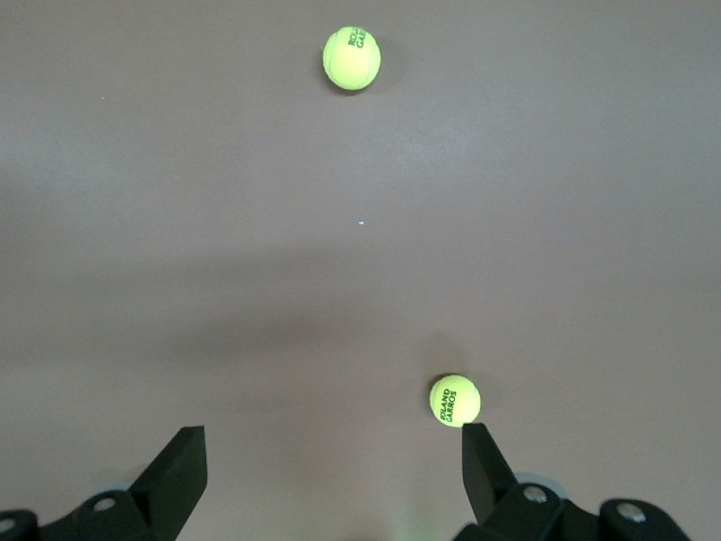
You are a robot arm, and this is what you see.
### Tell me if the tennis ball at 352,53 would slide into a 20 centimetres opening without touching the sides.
Yes

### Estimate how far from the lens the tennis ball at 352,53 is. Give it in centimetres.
About 49.2 centimetres

